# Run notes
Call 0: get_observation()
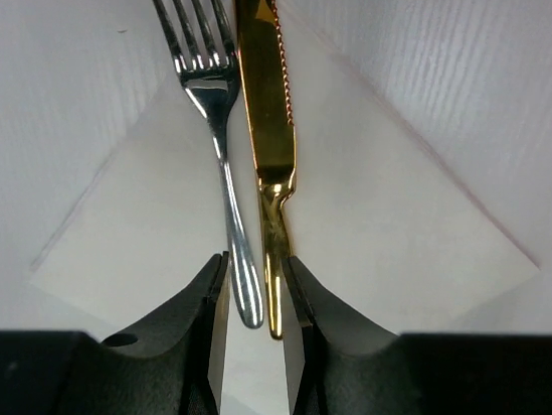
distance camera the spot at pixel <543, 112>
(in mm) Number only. 168
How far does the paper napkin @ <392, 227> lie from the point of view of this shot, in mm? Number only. 199
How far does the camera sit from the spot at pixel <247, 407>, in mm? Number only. 286
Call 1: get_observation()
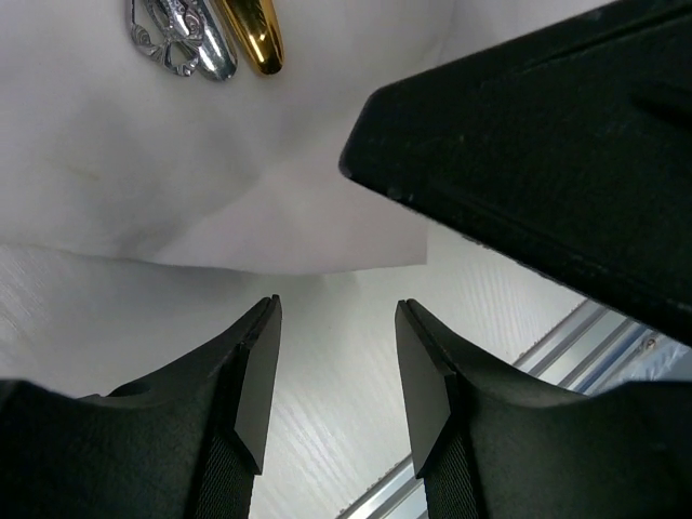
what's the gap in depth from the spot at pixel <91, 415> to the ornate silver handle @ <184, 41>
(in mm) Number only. 82
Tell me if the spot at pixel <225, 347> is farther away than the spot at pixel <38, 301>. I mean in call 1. no
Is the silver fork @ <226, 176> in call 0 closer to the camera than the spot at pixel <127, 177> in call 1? no
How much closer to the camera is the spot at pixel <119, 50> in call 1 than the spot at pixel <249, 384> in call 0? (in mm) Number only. 152
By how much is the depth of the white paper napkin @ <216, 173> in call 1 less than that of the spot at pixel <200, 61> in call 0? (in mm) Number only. 23
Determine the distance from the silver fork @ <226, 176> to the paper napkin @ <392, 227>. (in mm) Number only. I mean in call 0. 86
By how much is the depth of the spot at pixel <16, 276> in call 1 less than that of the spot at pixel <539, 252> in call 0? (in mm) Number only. 83
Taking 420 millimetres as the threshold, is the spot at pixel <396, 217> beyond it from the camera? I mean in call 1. no
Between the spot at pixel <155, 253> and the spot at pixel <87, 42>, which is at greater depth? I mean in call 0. spot at pixel <155, 253>
